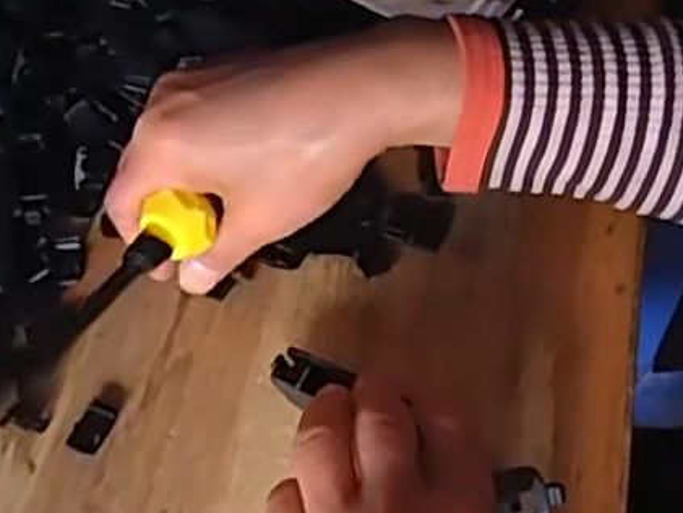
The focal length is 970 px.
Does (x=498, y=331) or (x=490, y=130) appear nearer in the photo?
(x=490, y=130)

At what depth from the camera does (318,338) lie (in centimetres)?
37.8

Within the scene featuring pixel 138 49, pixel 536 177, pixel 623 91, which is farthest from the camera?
pixel 138 49

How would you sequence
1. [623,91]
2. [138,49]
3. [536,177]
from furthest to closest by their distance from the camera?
[138,49]
[536,177]
[623,91]

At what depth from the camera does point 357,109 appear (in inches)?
12.36

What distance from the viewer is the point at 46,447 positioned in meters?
0.36

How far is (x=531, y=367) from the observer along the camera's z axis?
0.36m

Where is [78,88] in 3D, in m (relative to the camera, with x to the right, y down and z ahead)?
(-0.114, -0.073, 0.427)

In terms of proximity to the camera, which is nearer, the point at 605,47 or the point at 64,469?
the point at 605,47

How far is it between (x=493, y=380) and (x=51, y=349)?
172 millimetres

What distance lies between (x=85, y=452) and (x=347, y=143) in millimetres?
150

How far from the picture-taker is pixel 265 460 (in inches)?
14.03

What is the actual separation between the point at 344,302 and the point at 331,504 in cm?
11.8

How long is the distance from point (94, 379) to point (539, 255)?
0.18 meters

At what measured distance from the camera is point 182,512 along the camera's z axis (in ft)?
1.15

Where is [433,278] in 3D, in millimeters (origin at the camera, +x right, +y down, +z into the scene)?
(37, 9, 381)

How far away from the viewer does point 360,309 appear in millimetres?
381

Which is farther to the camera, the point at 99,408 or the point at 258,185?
the point at 99,408

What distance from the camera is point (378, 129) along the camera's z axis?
317 mm

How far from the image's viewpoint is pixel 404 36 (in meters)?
0.32

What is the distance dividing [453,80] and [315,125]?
1.87 inches

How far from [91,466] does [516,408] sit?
15.6cm

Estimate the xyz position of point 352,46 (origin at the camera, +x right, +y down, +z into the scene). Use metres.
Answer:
(0.004, -0.070, 0.319)
